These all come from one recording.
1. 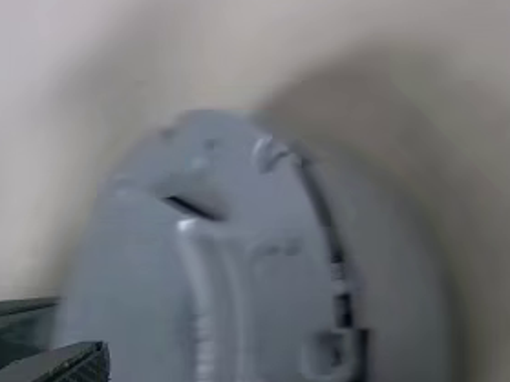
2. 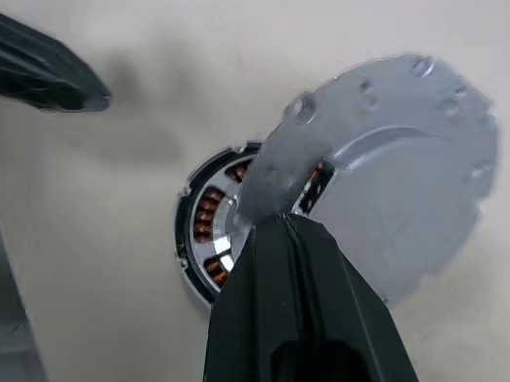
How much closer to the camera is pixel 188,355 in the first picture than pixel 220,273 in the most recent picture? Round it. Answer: 2 in
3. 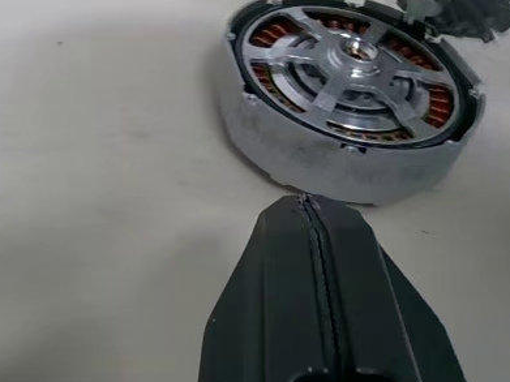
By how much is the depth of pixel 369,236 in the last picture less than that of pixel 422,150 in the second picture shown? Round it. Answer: 1 in
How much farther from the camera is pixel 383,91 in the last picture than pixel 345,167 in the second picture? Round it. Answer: 3 in
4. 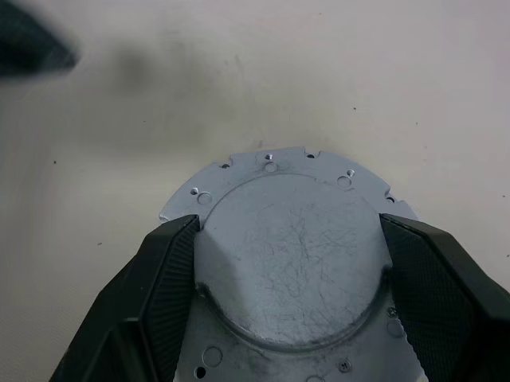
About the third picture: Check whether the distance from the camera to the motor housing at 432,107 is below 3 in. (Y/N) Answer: N
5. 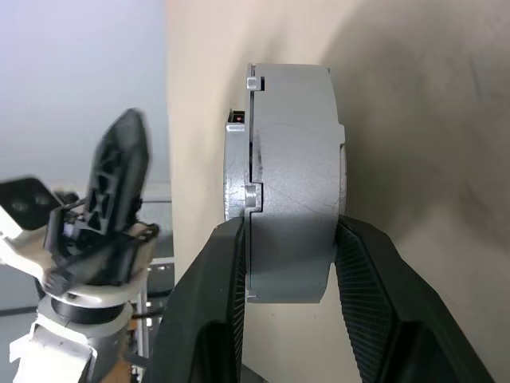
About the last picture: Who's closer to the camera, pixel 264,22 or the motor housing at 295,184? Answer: The motor housing at 295,184
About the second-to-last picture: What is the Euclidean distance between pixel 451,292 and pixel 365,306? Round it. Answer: 1 in
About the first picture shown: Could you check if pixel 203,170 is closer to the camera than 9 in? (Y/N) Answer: Y
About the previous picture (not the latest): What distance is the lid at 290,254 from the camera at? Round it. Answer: 4 in
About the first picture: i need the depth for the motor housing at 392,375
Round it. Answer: 4 in
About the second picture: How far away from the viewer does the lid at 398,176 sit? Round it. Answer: 4 in
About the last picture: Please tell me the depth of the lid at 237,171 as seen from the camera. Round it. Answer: 4 in
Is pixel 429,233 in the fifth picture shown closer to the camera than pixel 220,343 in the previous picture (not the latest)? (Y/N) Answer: N
